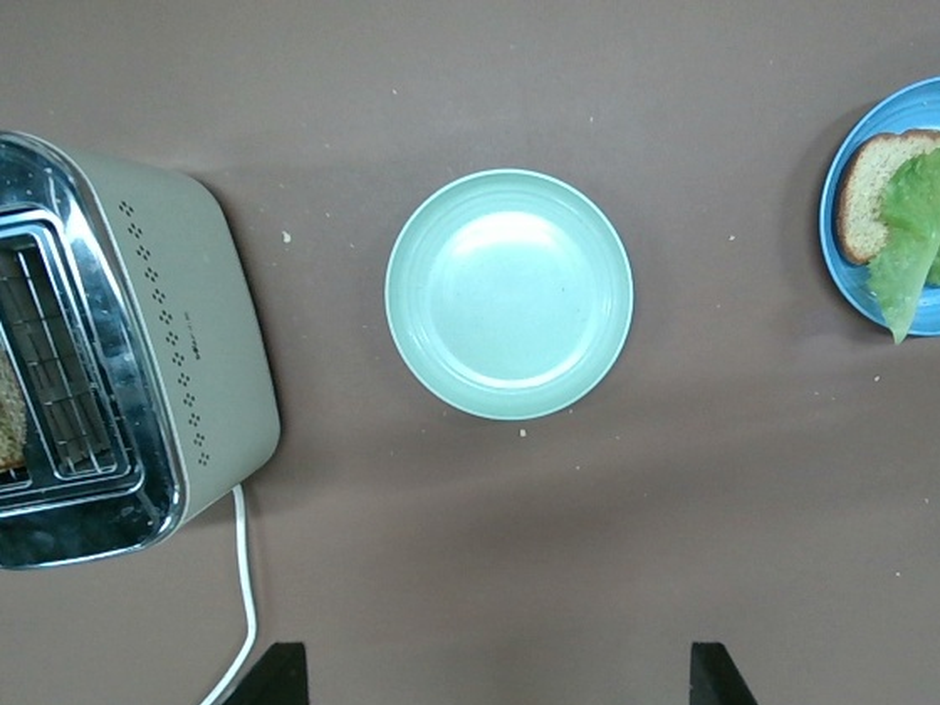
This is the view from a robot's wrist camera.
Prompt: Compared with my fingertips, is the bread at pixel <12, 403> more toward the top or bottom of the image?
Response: The bread at pixel <12, 403> is closer to the top edge than the fingertips.

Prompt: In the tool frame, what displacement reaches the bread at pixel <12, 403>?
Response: Move 30.3 centimetres to the left, 4.7 centimetres up and 22.0 centimetres forward.

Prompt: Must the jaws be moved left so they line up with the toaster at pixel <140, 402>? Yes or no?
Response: Yes

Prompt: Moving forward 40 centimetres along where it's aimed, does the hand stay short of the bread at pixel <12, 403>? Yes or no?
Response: No

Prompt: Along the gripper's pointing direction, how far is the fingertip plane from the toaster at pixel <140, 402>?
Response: About 21.5 centimetres.

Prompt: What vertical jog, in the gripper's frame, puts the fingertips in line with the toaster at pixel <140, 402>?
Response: Target offset 4.8 centimetres up.

